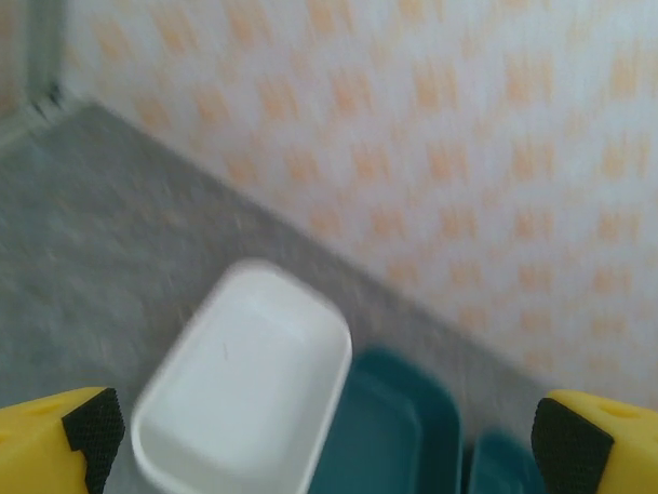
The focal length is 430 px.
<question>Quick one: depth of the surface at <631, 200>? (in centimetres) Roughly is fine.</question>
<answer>Roughly 50 cm.</answer>
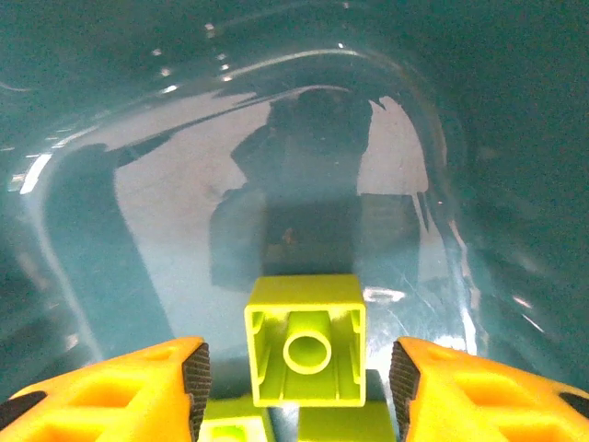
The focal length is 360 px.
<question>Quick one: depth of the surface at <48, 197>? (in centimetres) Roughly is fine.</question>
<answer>Roughly 11 cm.</answer>
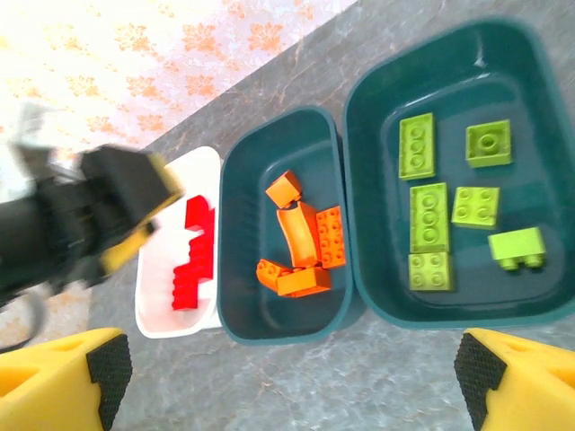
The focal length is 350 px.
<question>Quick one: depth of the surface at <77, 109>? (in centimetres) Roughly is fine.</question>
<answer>Roughly 61 cm.</answer>
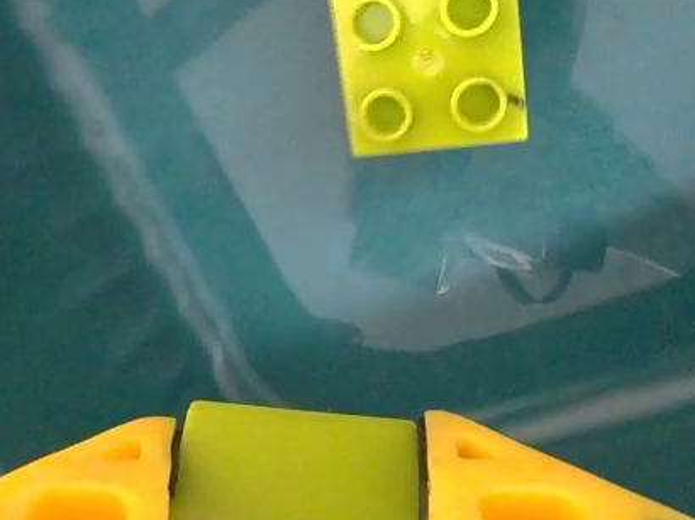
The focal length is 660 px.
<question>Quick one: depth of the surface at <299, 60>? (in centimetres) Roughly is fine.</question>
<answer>Roughly 14 cm.</answer>
